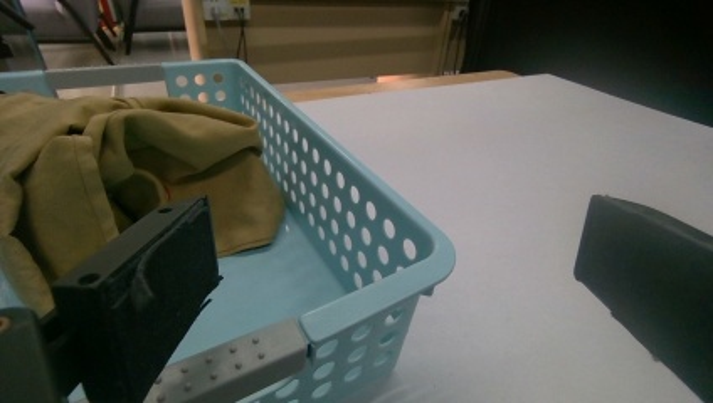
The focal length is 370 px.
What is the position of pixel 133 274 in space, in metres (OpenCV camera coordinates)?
(-0.037, 0.012, 0.060)

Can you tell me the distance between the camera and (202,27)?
141.3cm

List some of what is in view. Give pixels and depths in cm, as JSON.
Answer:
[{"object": "grey studded strip", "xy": [231, 361], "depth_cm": 9.2}]

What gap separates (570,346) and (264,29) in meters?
1.619

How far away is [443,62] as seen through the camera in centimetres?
196.8

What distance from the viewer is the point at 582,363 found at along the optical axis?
195mm

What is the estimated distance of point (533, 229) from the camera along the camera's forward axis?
0.954 feet

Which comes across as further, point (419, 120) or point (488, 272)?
point (419, 120)

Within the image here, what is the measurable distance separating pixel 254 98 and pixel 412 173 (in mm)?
158

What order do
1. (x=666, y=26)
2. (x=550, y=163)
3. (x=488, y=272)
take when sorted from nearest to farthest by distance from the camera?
(x=488, y=272) < (x=550, y=163) < (x=666, y=26)

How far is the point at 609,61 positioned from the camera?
105.5 cm

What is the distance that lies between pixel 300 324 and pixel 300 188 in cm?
15.1

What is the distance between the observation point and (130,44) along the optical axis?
127.61 inches

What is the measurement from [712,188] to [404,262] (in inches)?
15.76

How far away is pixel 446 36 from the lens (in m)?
1.892

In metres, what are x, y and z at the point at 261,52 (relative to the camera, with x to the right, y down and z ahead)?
(-0.407, -0.638, 1.557)

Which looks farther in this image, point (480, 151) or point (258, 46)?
point (258, 46)

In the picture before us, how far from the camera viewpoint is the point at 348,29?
1.688 m
